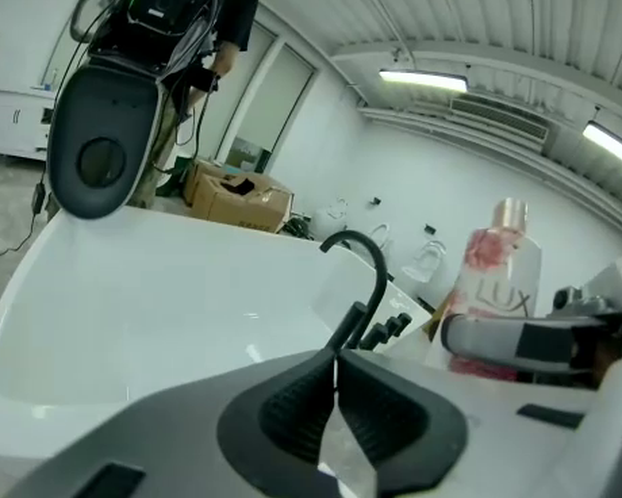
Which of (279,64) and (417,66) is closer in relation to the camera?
(417,66)

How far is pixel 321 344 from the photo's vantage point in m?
1.12

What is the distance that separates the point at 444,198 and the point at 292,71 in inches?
130.02

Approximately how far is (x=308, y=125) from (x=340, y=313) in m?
3.38

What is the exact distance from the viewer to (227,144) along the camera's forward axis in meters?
2.82

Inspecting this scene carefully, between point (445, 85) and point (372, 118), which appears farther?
point (372, 118)

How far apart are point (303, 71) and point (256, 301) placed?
3788 mm

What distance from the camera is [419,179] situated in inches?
123.34

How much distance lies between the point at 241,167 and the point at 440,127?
334.3cm

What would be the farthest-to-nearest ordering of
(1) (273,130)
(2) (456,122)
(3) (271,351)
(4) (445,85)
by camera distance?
1. (1) (273,130)
2. (2) (456,122)
3. (4) (445,85)
4. (3) (271,351)

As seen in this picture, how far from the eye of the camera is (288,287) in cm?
121.8

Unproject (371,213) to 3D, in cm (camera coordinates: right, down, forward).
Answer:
(113.0, -68.4, 371.0)

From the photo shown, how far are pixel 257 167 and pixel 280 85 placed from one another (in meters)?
1.44

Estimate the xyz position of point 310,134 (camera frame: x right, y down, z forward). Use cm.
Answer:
(-4.6, -210.4, 348.0)

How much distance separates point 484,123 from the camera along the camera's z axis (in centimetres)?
193.1

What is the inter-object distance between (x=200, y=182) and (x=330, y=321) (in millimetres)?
1947

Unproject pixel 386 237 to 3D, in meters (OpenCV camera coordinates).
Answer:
(1.190, -0.185, 3.096)

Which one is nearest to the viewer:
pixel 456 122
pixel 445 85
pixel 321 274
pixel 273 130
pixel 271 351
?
pixel 271 351

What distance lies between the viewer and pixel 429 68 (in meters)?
1.87

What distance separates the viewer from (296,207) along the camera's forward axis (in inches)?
164.31

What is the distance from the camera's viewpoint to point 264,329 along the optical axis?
1.06 m

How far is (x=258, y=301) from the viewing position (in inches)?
43.52

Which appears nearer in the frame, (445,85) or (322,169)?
(445,85)
